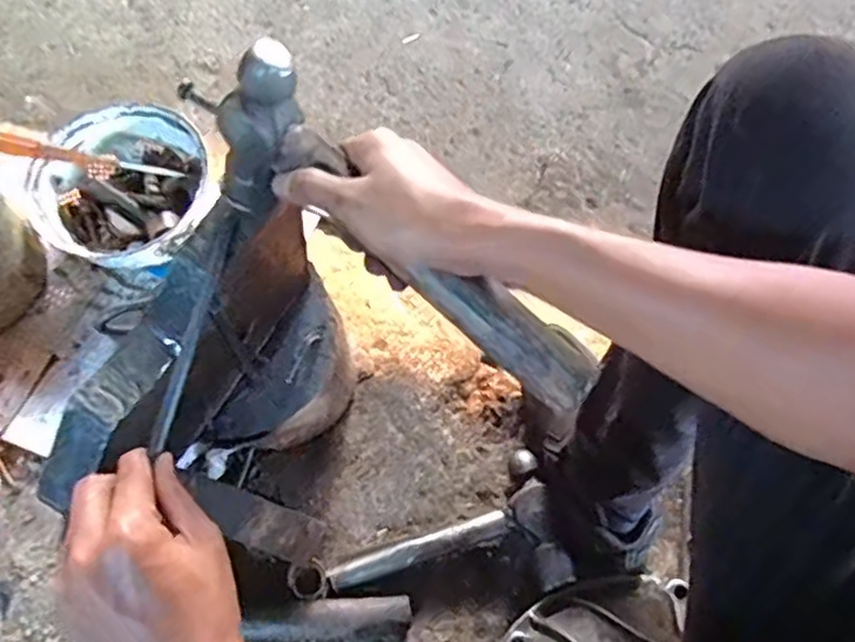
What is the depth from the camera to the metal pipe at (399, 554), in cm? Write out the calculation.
Edge pixels: (290, 588), (511, 525)
Physical span parallel to the image plane ≈ 24.0 cm
Apparent span = √((511 - 290)² + (588 - 525)²) = 230 px
Focal length ≈ 670 px
Depth = focal length · physical span / apparent span = 670 · 24.0 / 230 = 69.9 cm
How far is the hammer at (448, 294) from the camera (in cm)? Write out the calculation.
Edge pixels: (238, 67), (576, 410)
Physical span parallel to the image plane ≈ 29.5 cm
Apparent span = √((576 - 238)² + (410 - 67)²) = 482 px
Depth = focal length · physical span / apparent span = 670 · 29.5 / 482 = 41.0 cm
